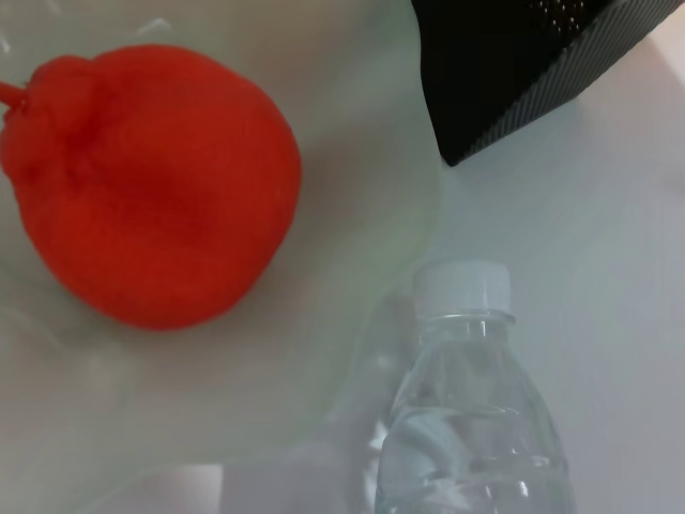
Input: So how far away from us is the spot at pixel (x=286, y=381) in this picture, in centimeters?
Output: roughly 23 centimeters
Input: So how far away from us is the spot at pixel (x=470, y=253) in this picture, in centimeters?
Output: roughly 26 centimeters
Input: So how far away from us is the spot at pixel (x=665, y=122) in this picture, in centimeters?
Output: roughly 29 centimeters
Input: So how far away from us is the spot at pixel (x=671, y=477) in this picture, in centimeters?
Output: roughly 25 centimeters
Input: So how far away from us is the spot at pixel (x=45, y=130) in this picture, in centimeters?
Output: roughly 18 centimeters
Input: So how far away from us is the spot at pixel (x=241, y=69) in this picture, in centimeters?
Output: roughly 25 centimeters
